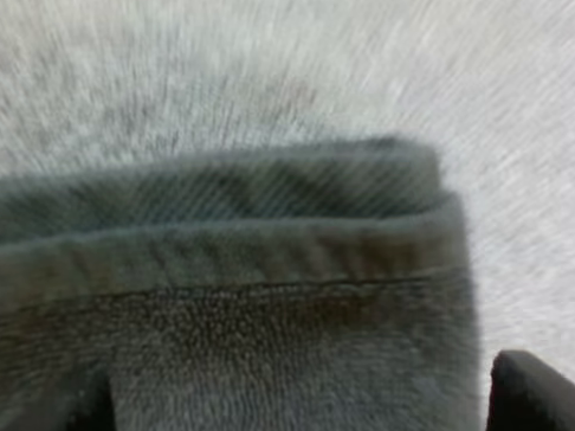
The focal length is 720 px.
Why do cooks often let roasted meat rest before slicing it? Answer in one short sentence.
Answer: Resting helps the meat hold on to its juices when it is cut.
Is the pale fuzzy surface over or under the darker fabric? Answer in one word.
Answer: Under
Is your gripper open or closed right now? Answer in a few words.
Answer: It's open
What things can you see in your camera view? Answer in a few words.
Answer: Dark grey-green cloth, pale fuzzy surface, dark gripper tips
please estimate depth for the point at x=236, y=362
Give it in cm. Tell me briefly.
Answer: The depth is 12.0cm.
